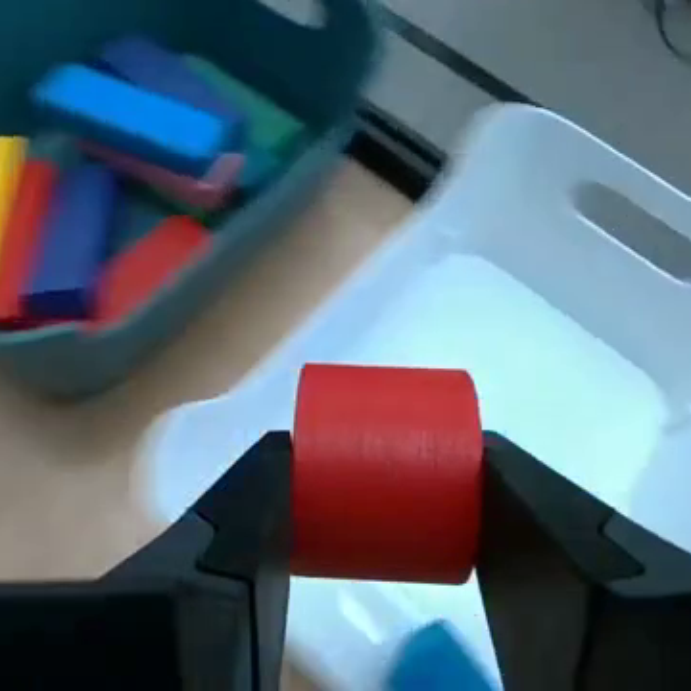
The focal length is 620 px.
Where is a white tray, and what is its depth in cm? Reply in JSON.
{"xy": [655, 375], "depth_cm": 26.1}
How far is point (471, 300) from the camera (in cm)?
27.7
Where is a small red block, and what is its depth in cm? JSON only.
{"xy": [142, 267], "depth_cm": 24.9}
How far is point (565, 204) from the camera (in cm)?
24.0
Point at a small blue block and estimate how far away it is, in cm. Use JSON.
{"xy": [58, 298], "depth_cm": 22.7}
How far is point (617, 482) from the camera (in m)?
0.24
